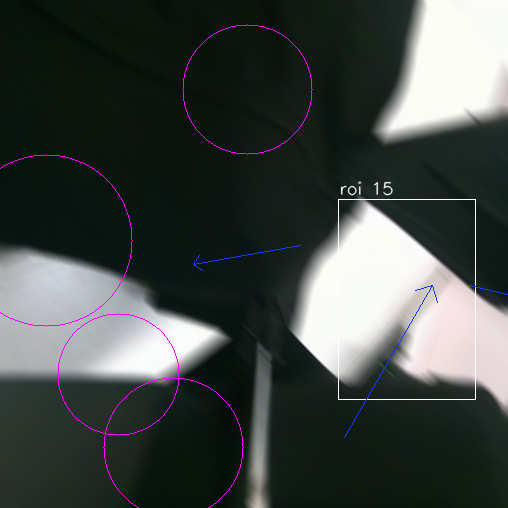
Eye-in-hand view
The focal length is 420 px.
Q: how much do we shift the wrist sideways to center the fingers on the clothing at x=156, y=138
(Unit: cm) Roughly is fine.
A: Left: 3 centimeters
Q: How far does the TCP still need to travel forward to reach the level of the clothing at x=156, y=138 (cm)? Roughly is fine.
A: 3 centimeters
